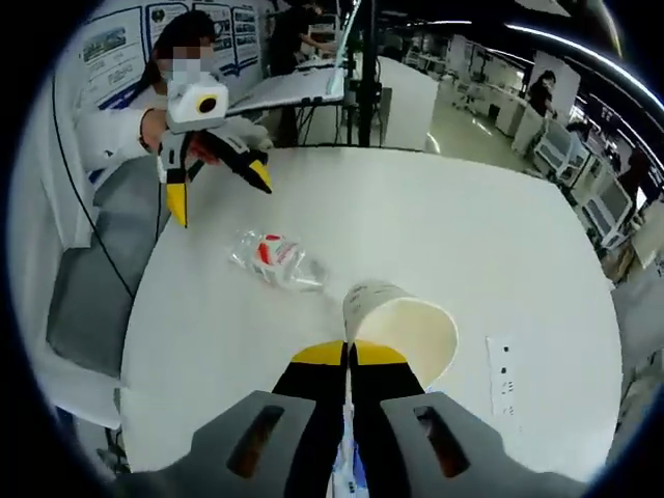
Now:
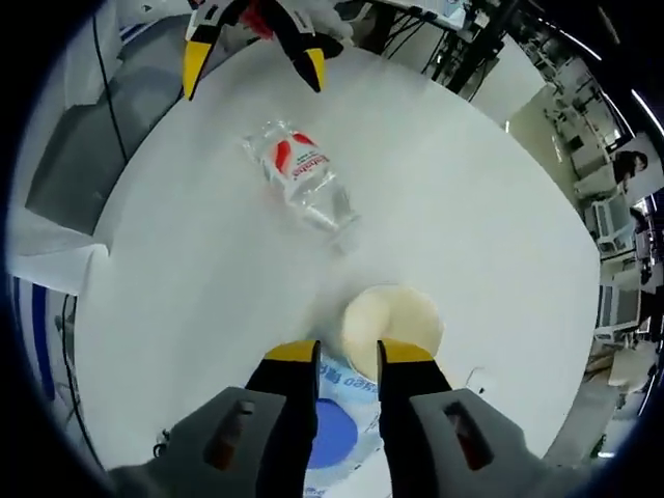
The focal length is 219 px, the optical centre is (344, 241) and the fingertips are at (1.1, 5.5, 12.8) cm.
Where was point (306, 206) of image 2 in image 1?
[295, 280]
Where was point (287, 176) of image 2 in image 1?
[274, 265]
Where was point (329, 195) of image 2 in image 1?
[307, 266]
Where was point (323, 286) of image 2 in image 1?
[326, 330]
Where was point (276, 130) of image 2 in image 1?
[251, 239]
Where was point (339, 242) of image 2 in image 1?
[327, 293]
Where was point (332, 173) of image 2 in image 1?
[302, 252]
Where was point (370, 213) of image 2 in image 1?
[345, 262]
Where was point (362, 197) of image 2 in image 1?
[334, 255]
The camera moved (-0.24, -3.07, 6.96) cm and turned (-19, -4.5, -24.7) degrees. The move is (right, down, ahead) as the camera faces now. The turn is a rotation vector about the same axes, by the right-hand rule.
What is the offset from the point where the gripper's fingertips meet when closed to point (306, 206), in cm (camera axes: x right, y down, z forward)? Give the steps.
Same point in image 1: (295, 280)
Lens distortion: small
Corrected for the turn = (295, 280) rotated by (19, 4.5, 24.7) degrees = (316, 188)
Shift in y = 188 - 206 = -18 px
Pixels from centre = 188 - 241 = -53 px
Depth = (focal length · move down - pixels from centre · move ahead) / shift = (219 · (-3.07) - (-53) · 6.96) / (-18) = (-672.33 - (-368.88)) / (-18) = -303.45 / (-18) = 16.9 cm
Right of the camera = (x - centre x) · depth / focal length = (306 - 344) · 16.9 / 219 = -2.9 cm
Down from the camera = (y - centre y) · depth / focal length = (206 - 241) · 16.9 / 219 = -2.7 cm
From the fingertips = (right, down, depth) - fingertips = (-2.9, -2.7, 16.9) - (1.1, 5.5, 12.8) = (-4.0, -8.2, 4.1) cm
If I closed now, would that point be between the fingertips? no
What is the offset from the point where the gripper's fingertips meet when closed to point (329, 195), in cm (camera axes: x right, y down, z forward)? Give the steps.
Same point in image 1: (307, 266)
Lens distortion: small
Corrected for the turn = (307, 266) rotated by (19, 4.5, 24.7) degrees = (332, 180)
Shift in y = 180 - 195 = -15 px
Pixels from centre = 180 - 241 = -61 px
Depth = (focal length · move down - pixels from centre · move ahead) / shift = (219 · (-3.07) - (-61) · 6.96) / (-15) = (-672.33 - (-424.56)) / (-15) = -247.77 / (-15) = 16.5 cm
Right of the camera = (x - centre x) · depth / focal length = (329 - 344) · 16.5 / 219 = -1.1 cm
Down from the camera = (y - centre y) · depth / focal length = (195 - 241) · 16.5 / 219 = -3.5 cm
From the fingertips = (right, down, depth) - fingertips = (-1.1, -3.5, 16.5) - (1.1, 5.5, 12.8) = (-2.2, -9.0, 3.7) cm
If I closed now, would that point be between the fingertips? no
